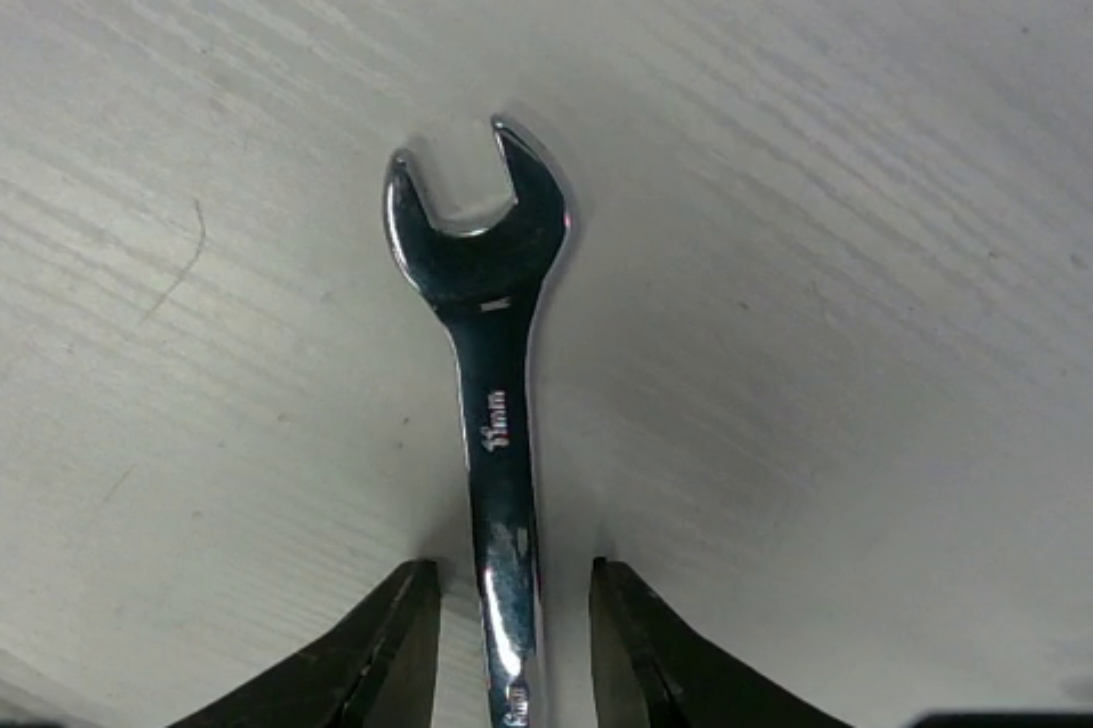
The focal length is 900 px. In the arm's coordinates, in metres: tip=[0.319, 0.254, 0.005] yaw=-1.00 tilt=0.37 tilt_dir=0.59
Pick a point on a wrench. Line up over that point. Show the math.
Wrench: at (480, 279)
Spot straight below the gripper: (510, 578)
Gap right in the image ≈ -0.003 m
Gap up in the image ≈ 0.052 m
Image right, in the arm's axes = (cos(yaw), sin(yaw)) = (cos(-1.00), sin(-1.00)) = (0.540, -0.841)
Image up, in the arm's axes = (-sin(yaw), cos(yaw)) = (0.841, 0.540)
Move = gap right * image right + gap up * image up = -0.003 * (0.540, -0.841) + 0.052 * (0.841, 0.540) = (0.042, 0.031) m
Target = tip + move = (0.319, 0.254) + (0.042, 0.031) = (0.361, 0.285) m
Length of the move = sqrt(0.042^2 + 0.031^2) = 0.052 m
Lined up to begin with (within 0.02 m)? 0.052 >= 0.02, so no
